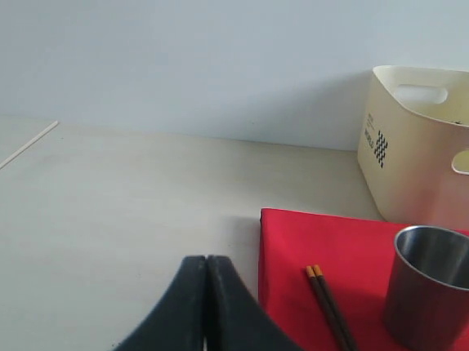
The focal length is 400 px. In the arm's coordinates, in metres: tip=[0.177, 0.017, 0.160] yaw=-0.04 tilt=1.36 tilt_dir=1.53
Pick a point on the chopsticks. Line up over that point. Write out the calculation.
Chopsticks: at (339, 322)
Spot straight below the gripper: below the picture
Offset right in the picture ~ 0.107 m
Offset up in the picture ~ 0.123 m
Picture right, in the arm's axes = (cos(yaw), sin(yaw)) = (cos(-0.04), sin(-0.04)) = (0.999, -0.040)
Picture up, in the arm's axes = (-sin(yaw), cos(yaw)) = (0.040, 0.999)
Move = offset right * picture right + offset up * picture up = 0.107 * (0.999, -0.040) + 0.123 * (0.040, 0.999) = (0.112, 0.119) m
Target = tip + move = (0.177, 0.017) + (0.112, 0.119) = (0.289, 0.136) m
Distance to move = sqrt(0.112**2 + 0.119**2) = 0.163 m
Lined up before the move (within 0.02 m)? 0.163 >= 0.02, so no
